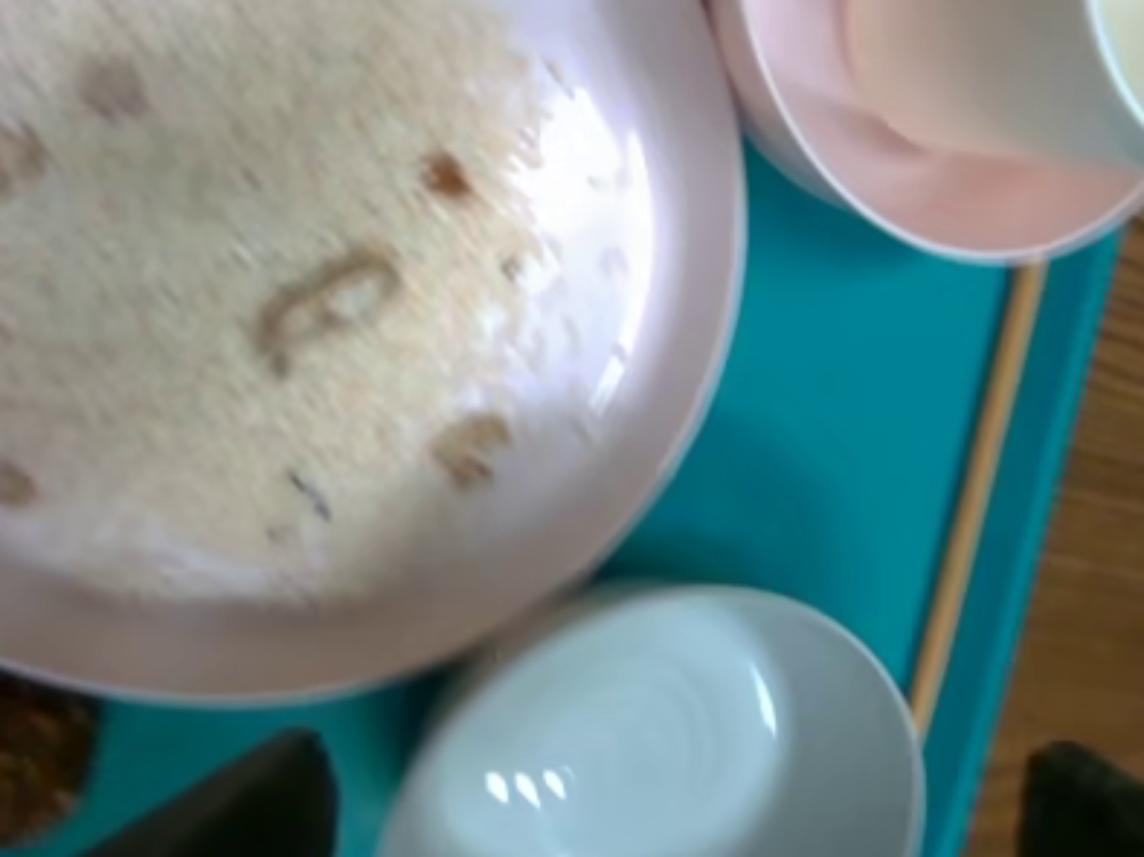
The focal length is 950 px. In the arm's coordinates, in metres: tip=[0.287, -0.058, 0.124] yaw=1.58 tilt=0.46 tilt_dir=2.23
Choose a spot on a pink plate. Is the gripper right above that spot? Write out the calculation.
Pink plate: pixel (985, 210)
Where the gripper would land: (475, 502)
Gap right in the image ≈ 0.106 m
Gap up in the image ≈ 0.064 m
Image right, in the arm's axes = (cos(yaw), sin(yaw)) = (cos(1.58), sin(1.58)) = (-0.009, 1.000)
Image up, in the arm's axes = (-sin(yaw), cos(yaw)) = (-1.000, -0.009)
Move = gap right * image right + gap up * image up = 0.106 * (-0.009, 1.000) + 0.064 * (-1.000, -0.009) = (-0.065, 0.105) m
New position = tip + move = (0.287, -0.058) + (-0.065, 0.105) = (0.222, 0.047) m
Distance to move = sqrt((-0.065)^2 + 0.105^2) = 0.123 m
Lined up (within 0.02 m)? 0.123 >= 0.02, so no
